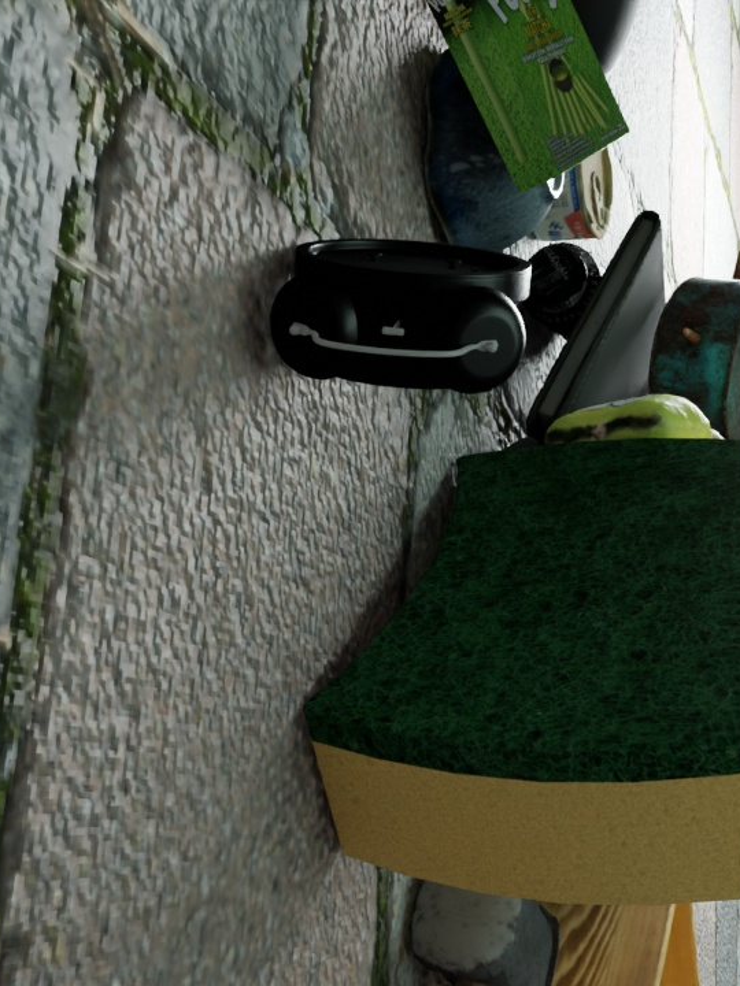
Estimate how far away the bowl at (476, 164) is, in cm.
65.7
